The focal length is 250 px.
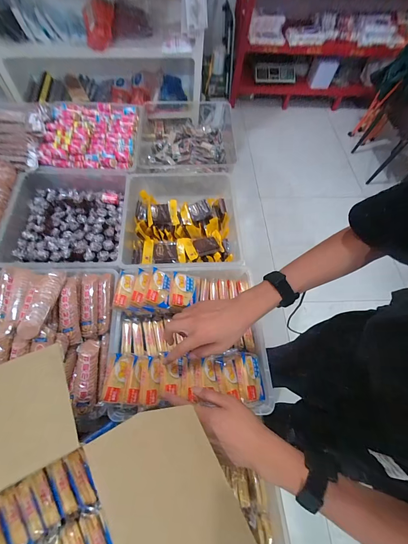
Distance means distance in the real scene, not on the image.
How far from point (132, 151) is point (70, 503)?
72.8 cm

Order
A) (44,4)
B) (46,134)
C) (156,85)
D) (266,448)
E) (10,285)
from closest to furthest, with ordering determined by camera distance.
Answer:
(266,448), (10,285), (46,134), (44,4), (156,85)

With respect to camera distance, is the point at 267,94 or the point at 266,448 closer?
the point at 266,448

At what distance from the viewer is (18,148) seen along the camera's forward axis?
1.983ft

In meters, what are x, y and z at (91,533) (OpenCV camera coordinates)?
(-0.152, 0.350, 0.336)

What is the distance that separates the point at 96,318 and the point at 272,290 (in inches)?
13.45

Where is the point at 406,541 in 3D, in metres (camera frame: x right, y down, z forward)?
(0.192, 0.257, 0.254)

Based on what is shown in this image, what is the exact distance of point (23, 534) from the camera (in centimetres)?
32.3

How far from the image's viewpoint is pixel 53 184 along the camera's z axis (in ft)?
2.15

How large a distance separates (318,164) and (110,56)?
4.441 ft

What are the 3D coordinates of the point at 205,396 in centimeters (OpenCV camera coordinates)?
(0.1, 19.2, 39.1)

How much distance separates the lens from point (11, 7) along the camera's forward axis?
809 millimetres

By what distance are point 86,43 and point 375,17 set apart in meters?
1.55

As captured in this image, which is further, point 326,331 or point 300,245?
point 300,245

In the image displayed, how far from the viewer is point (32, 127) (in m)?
0.62

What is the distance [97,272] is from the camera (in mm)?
543

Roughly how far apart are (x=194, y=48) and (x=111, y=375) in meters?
1.25

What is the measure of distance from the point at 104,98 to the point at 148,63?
262mm

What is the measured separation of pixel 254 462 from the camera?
325 millimetres

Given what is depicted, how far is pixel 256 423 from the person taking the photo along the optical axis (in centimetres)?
35.2

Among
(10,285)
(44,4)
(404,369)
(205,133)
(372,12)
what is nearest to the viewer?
(404,369)

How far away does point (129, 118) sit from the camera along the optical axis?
0.72 m

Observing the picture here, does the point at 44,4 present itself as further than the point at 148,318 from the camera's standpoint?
Yes
